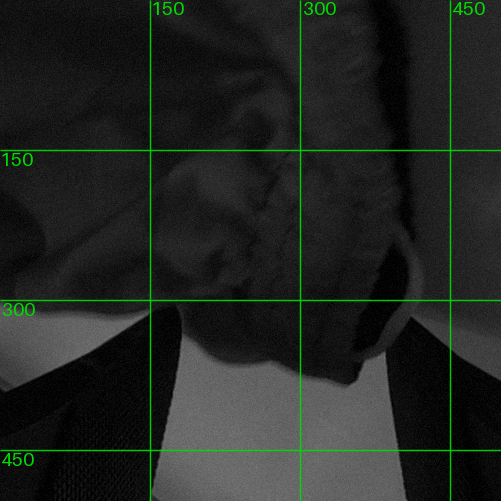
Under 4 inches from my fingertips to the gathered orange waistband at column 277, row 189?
Yep.

